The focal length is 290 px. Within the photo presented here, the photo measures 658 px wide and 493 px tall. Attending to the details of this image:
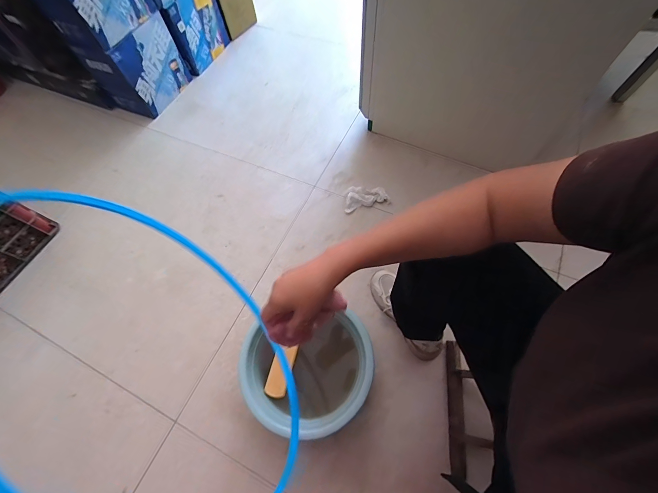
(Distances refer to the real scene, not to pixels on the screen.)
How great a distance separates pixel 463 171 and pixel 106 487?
4.481ft

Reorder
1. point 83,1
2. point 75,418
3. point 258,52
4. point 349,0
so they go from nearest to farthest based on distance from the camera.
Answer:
point 75,418 → point 83,1 → point 349,0 → point 258,52

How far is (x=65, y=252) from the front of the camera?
92.8 centimetres

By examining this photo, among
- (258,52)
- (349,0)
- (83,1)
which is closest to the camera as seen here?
(83,1)

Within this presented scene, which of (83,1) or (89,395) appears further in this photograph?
(83,1)

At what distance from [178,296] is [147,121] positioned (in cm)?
81.3

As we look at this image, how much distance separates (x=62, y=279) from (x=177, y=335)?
0.418m

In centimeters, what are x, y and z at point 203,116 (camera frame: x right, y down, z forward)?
(-52.0, -54.1, 121.0)

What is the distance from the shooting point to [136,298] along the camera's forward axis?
87.0 centimetres

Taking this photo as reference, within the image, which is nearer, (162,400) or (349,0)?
(162,400)

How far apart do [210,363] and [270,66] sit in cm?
126.9

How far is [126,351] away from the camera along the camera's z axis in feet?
2.689

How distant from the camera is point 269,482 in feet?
2.259

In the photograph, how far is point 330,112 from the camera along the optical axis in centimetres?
111.1

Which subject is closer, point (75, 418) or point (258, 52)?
point (75, 418)

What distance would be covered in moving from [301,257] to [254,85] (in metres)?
0.829

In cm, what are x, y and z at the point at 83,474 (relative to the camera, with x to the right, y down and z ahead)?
(-58.4, 54.2, 69.2)

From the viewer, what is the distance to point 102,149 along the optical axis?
3.880 feet

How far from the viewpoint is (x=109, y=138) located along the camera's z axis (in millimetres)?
1197

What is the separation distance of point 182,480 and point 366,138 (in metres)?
1.167

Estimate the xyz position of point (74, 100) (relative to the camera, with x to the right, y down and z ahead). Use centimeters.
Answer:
(-111.0, -63.9, 127.2)

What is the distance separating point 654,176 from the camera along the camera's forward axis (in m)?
0.217

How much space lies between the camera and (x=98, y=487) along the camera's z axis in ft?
2.233
